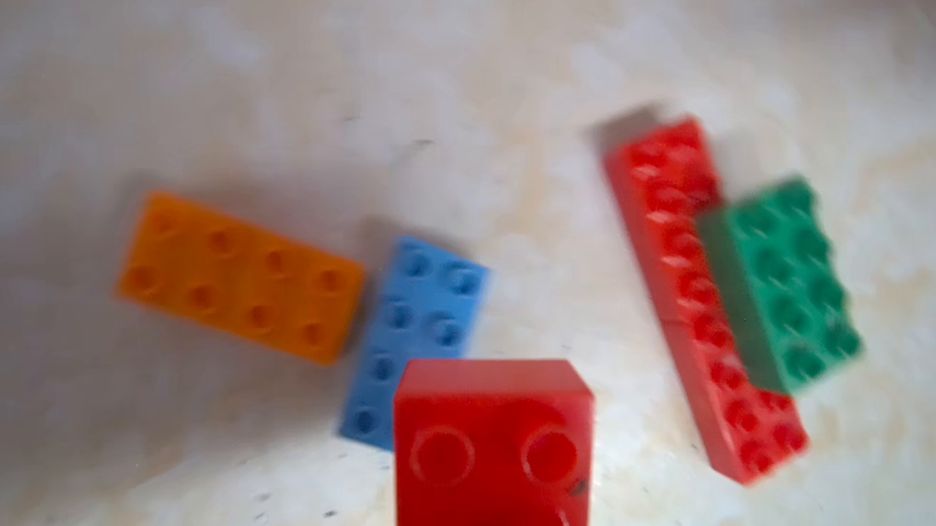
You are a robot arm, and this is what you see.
Should the green brick at <768, 252> be moved right or left so that it lands in the horizontal middle of the photo?
left

Would you say the green brick at <768, 252> is closer to the viewer than the red lego brick at <491, 421>, or farther from the viewer?
farther

In the camera view, which way is the red lego brick at <491, 421> from the green brick at <768, 252>: left or right?
left

In the wrist camera image, which vertical direction is the green brick at <768, 252> from the red lego brick at <491, 421>? Reply with down or up.
up

